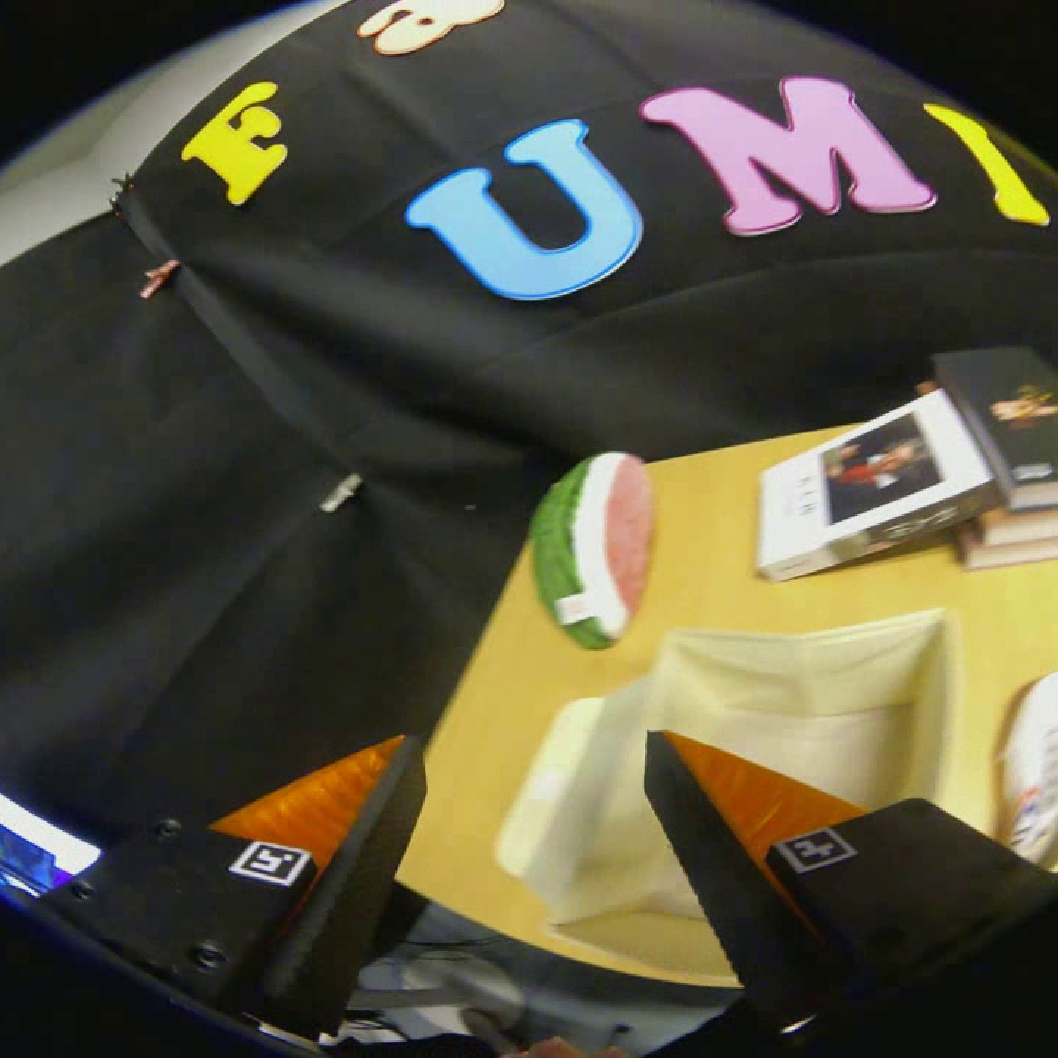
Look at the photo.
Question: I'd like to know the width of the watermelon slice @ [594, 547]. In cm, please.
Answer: 14.3 cm

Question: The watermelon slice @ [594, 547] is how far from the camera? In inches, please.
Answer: 21.4 in

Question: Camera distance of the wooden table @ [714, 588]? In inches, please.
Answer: 21.3 in

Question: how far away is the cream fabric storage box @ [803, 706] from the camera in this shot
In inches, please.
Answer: 12.9 in

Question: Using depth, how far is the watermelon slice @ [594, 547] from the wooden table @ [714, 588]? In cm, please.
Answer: 15.6 cm

